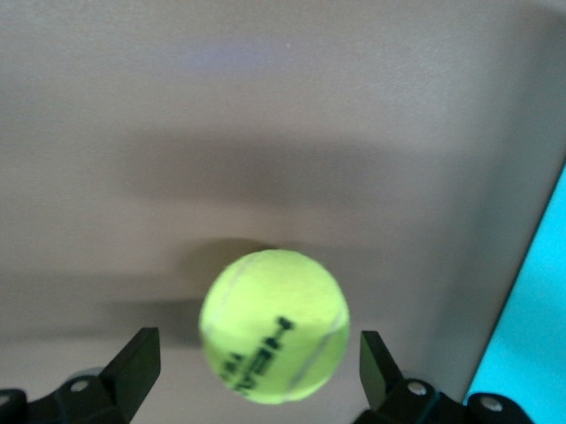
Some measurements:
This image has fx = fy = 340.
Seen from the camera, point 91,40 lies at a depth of 131 millimetres.
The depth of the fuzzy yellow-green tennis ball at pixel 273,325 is 138 millimetres.
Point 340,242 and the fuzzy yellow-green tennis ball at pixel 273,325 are 68 millimetres apart.
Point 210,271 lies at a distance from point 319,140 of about 86 millimetres.
